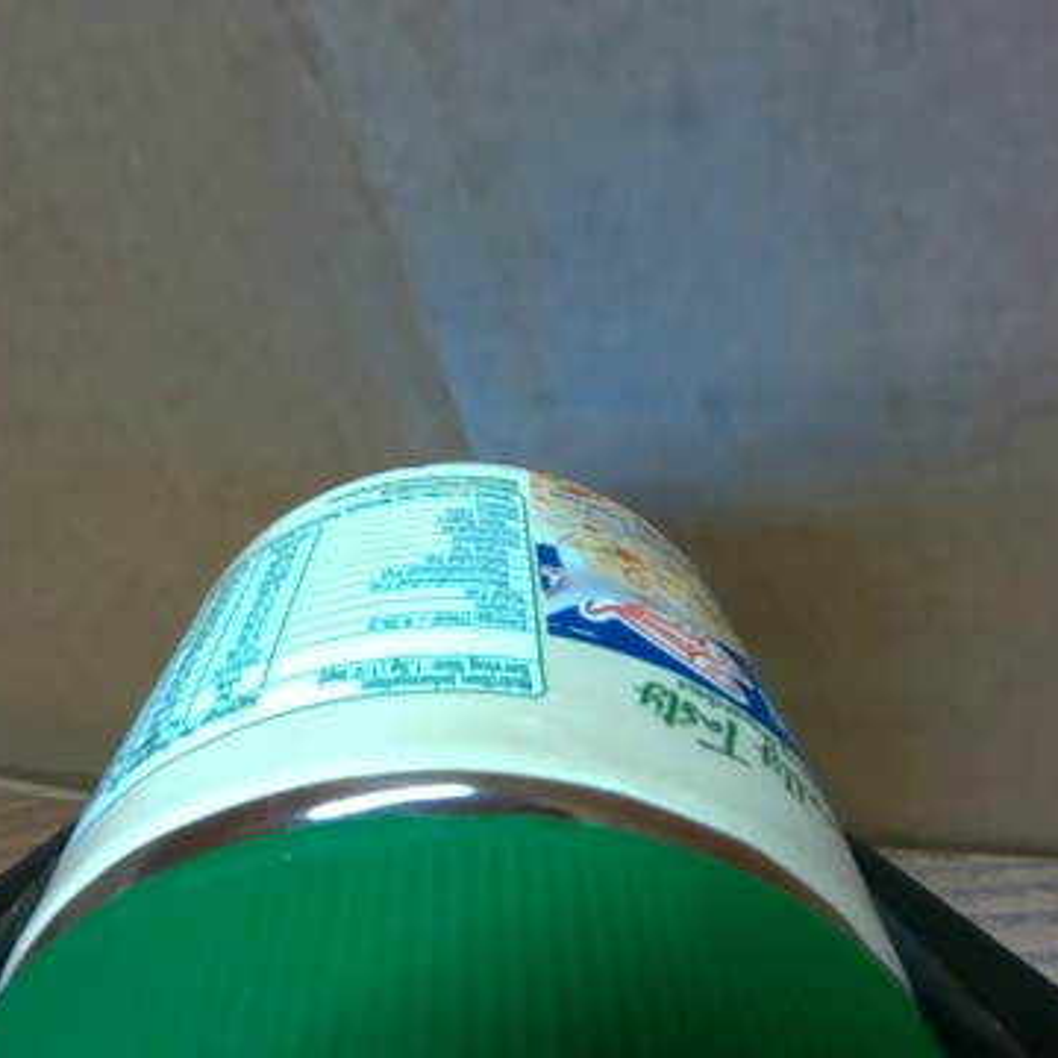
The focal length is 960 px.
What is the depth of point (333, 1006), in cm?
5.0
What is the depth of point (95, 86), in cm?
14.6
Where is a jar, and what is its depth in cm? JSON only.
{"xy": [456, 836], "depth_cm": 5.7}
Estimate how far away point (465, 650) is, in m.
0.07
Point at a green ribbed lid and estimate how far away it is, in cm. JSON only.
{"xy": [392, 936], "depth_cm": 5.2}
